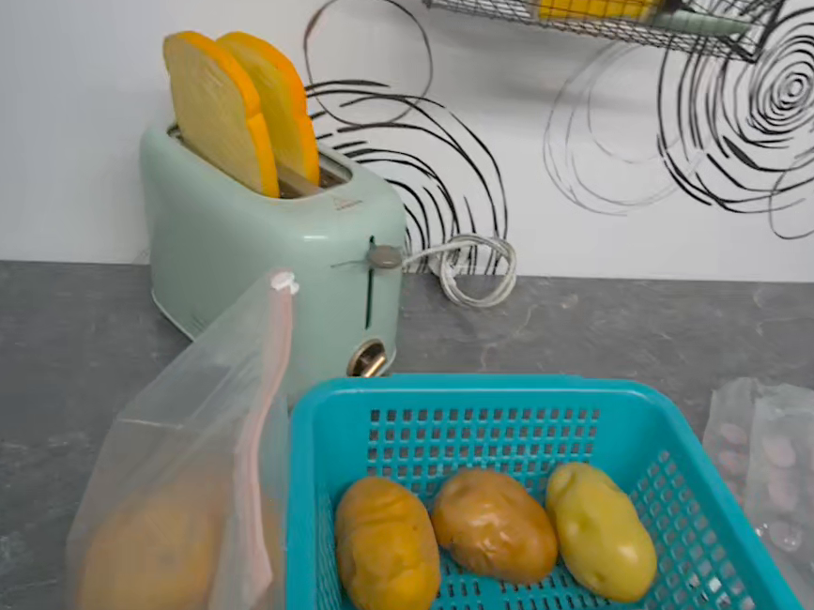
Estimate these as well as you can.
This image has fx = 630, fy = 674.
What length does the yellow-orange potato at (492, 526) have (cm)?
Around 8.5 cm long.
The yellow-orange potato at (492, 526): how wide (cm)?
Around 6.1 cm, I'd say.
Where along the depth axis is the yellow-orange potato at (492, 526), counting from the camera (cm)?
39.8 cm.
